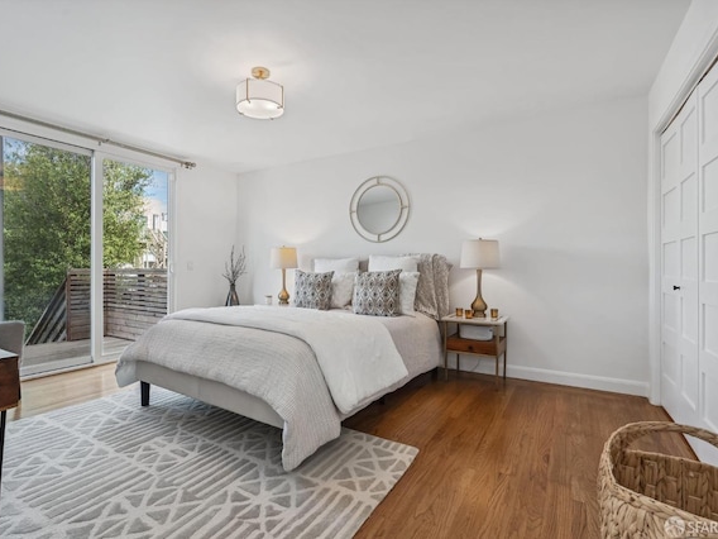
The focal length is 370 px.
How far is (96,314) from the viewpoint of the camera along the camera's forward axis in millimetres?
3855

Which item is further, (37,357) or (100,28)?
(37,357)

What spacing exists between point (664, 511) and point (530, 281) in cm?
304

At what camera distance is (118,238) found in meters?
4.12

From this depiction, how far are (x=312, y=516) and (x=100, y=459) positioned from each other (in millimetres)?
1288

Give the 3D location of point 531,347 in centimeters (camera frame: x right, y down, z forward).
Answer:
(163, 74, 356)

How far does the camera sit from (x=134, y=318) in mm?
4329

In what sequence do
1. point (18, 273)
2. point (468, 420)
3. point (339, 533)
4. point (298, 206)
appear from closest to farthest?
point (339, 533) < point (468, 420) < point (18, 273) < point (298, 206)

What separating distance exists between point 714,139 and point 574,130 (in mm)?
1601

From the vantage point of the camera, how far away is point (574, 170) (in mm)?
3388

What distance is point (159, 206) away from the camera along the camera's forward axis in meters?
4.64

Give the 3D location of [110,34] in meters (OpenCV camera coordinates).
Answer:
(-1.54, -1.45, 2.21)

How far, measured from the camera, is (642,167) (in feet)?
10.3

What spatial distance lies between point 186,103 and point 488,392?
11.9 feet

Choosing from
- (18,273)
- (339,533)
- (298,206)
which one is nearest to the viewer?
(339,533)

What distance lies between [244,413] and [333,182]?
129 inches

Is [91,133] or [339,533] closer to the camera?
[339,533]

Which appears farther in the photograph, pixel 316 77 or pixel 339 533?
pixel 316 77

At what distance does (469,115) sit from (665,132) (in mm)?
1479

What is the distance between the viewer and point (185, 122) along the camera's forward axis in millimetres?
3571

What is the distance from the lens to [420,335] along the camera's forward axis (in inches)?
127

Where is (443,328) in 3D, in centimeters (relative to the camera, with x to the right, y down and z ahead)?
(85, 60, 376)

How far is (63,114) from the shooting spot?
332 centimetres
